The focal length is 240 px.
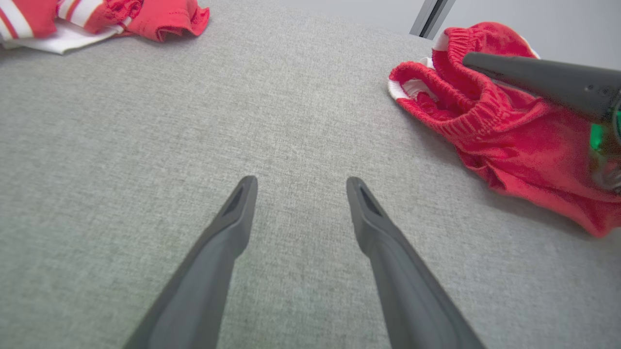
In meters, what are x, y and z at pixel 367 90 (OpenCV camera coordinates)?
(0.049, -0.065, 0.200)

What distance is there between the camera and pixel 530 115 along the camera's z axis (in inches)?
5.12

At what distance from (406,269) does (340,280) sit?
0.173ft

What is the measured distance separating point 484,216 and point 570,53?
0.833m

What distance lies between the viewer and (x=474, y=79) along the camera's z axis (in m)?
0.151

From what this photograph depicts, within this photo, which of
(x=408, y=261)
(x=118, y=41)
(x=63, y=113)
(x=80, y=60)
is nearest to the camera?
(x=408, y=261)

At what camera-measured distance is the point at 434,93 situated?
17.6 centimetres

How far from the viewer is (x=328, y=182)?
0.137m

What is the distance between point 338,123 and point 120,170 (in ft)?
0.434

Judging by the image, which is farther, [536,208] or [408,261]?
[536,208]

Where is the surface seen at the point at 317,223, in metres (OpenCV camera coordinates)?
(0.004, 0.029, 0.122)

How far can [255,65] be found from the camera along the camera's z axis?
0.641 feet

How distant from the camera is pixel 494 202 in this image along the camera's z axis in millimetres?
149

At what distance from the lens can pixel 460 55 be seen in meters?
0.173

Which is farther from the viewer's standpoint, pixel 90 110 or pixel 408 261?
pixel 90 110

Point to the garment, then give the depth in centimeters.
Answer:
(509, 140), 13.9 centimeters

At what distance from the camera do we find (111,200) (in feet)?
0.366

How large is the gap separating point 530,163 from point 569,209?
0.129 ft
